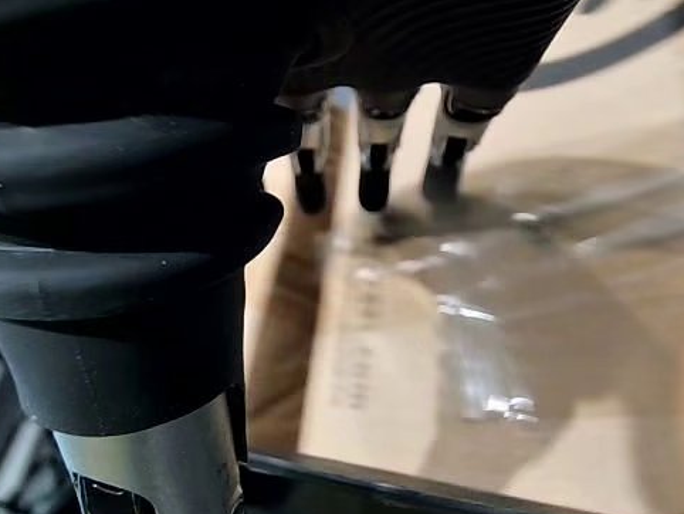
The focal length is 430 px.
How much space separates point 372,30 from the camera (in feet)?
0.235

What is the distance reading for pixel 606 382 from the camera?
0.134 m

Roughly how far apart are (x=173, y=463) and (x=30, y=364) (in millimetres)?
32

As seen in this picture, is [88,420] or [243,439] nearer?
[88,420]

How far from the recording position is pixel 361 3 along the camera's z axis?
64 mm

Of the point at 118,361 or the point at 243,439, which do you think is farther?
the point at 243,439

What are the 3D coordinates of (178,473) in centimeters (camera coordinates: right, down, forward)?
(-3.2, 4.2, 8.2)

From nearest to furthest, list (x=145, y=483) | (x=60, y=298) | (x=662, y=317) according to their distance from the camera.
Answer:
1. (x=60, y=298)
2. (x=145, y=483)
3. (x=662, y=317)

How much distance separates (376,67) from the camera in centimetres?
8.4

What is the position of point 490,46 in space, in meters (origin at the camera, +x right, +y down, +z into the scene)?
(0.026, -0.037, 0.077)

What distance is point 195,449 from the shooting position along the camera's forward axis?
0.274ft

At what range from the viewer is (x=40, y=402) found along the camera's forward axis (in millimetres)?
70

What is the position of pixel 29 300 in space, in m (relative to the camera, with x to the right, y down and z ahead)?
(-0.044, 0.006, 0.058)

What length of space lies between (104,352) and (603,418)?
133 millimetres

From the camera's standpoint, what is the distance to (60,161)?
51mm

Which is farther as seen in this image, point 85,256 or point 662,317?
point 662,317

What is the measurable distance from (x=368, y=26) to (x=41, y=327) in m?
0.070

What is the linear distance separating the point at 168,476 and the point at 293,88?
0.083 metres

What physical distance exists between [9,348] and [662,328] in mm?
160

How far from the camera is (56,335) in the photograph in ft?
0.211

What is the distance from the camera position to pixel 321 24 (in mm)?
63

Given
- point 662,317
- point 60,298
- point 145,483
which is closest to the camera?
point 60,298

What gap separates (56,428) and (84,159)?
0.050 m
